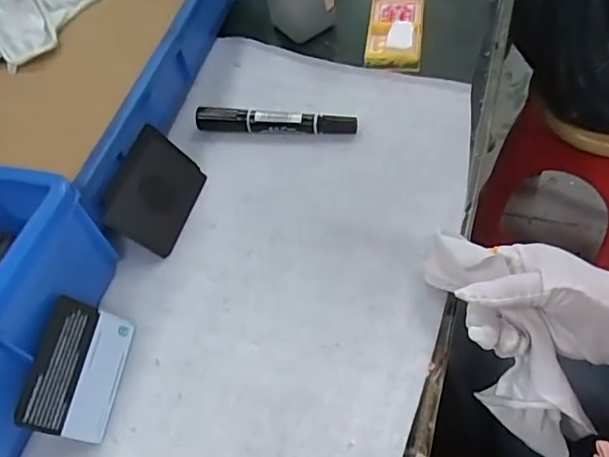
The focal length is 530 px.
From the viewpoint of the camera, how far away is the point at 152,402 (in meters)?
0.365

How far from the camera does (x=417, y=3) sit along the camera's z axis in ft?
1.878

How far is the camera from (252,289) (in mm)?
402

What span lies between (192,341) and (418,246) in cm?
18.3

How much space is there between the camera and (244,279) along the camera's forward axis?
40.8 centimetres

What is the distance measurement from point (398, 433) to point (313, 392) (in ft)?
0.206

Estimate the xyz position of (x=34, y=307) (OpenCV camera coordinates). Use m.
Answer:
(-0.169, 0.052, 0.354)

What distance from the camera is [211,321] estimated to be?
0.396 m

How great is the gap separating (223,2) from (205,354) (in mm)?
386

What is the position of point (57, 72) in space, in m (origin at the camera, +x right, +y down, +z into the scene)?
(-0.239, -0.149, 0.577)

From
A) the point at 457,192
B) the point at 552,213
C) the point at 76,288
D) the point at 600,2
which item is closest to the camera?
the point at 76,288

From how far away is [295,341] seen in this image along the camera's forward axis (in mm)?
373

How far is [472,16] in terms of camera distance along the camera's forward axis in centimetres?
57.5

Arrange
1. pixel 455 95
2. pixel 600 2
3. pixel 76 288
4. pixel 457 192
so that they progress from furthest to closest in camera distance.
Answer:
pixel 600 2 > pixel 455 95 > pixel 457 192 > pixel 76 288

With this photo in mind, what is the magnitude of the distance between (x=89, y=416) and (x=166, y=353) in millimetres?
62

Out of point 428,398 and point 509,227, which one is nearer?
point 428,398

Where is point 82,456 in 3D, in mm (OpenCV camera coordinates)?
(-144, 151, 351)

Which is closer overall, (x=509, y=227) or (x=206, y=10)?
(x=206, y=10)

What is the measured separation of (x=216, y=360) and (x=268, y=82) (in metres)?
0.291

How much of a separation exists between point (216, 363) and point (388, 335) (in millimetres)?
124

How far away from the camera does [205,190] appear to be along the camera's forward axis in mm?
470

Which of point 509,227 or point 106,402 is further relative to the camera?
point 509,227

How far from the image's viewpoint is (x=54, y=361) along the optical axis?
357 millimetres
